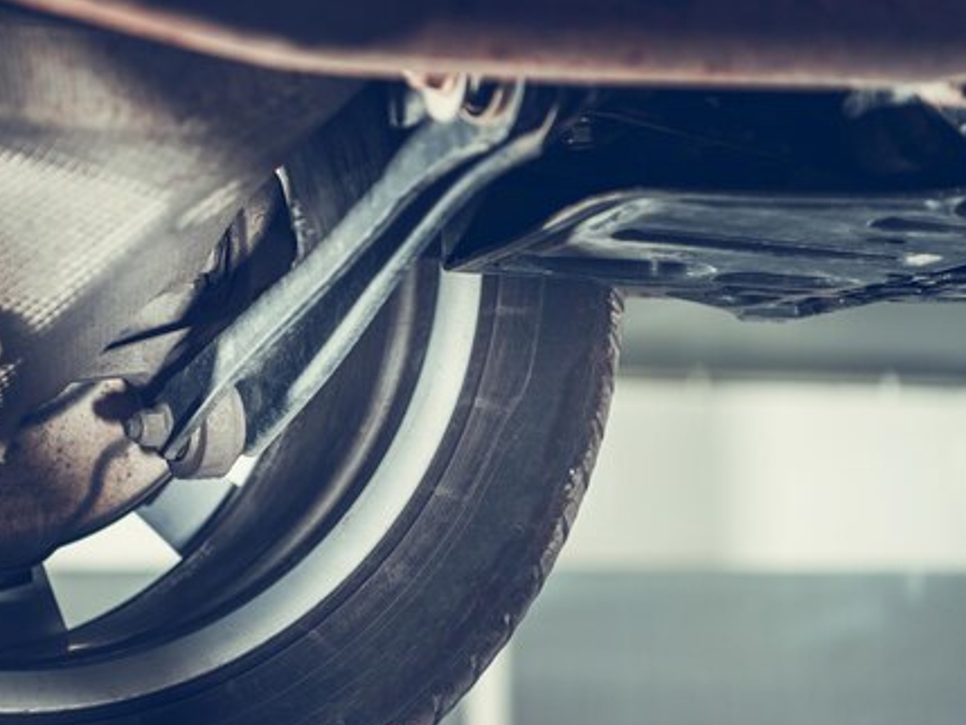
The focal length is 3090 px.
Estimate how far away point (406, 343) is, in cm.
155.5
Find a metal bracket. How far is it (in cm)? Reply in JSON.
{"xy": [345, 282], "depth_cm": 135.0}
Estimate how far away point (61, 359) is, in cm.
132.5
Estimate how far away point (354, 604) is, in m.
1.504
